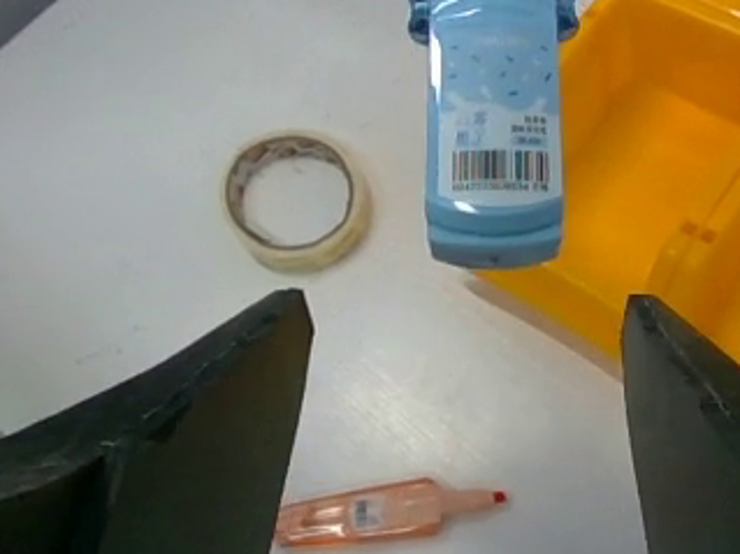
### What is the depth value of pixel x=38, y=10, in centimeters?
75.9cm, roughly.

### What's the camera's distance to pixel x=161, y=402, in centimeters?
10.3cm, roughly.

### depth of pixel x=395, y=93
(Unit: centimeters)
58.4cm.

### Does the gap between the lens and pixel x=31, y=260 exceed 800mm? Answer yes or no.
no

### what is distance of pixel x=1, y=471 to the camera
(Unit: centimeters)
Roughly 8.4cm.

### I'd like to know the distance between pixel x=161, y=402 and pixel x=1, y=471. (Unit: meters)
Roughly 0.021m in a straight line.

